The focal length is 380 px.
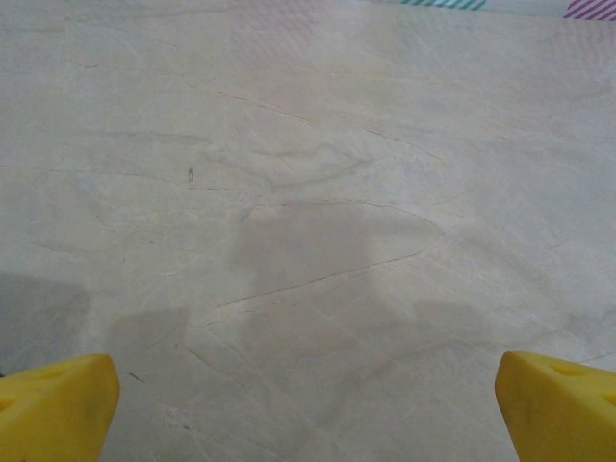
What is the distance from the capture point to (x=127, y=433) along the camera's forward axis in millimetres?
128

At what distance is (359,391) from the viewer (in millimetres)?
143

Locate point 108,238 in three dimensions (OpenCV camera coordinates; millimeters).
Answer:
(-92, 3, 177)

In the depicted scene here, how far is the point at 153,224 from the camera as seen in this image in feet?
0.60

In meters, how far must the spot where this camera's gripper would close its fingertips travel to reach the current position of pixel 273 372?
0.06

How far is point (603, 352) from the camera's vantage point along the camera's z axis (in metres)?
0.16

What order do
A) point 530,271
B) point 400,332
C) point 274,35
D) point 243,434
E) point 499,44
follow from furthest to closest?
point 499,44 > point 274,35 > point 530,271 > point 400,332 > point 243,434

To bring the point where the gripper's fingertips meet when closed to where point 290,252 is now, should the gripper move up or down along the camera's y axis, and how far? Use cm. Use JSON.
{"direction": "up", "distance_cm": 2.6}

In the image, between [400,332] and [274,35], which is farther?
[274,35]

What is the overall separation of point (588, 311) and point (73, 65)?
34.4cm

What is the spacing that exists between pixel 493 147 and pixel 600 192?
6.6cm

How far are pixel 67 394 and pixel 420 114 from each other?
0.824ft

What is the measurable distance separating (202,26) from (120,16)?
2.73 inches

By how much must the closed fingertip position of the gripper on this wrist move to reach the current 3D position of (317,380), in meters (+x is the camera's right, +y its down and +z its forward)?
(0.005, 0.022, 0.052)

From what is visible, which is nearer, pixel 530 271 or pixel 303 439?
pixel 303 439

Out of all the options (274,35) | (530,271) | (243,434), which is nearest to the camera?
(243,434)

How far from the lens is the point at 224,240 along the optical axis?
0.18 m

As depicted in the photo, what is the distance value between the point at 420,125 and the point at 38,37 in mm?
292

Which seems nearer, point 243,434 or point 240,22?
point 243,434

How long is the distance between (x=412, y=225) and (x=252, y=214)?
8.3 cm

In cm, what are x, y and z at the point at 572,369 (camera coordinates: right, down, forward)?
(5.8, 2.9, 8.0)

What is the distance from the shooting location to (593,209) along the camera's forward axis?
8.41 inches

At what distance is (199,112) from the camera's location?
24.2 centimetres

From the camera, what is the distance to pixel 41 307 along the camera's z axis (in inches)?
6.06

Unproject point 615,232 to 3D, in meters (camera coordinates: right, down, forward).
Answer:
(0.170, 0.000, 0.203)

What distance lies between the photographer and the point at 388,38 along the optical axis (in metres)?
0.33

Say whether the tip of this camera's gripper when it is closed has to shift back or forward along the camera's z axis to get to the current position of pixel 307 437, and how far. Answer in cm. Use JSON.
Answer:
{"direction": "forward", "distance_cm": 3.9}
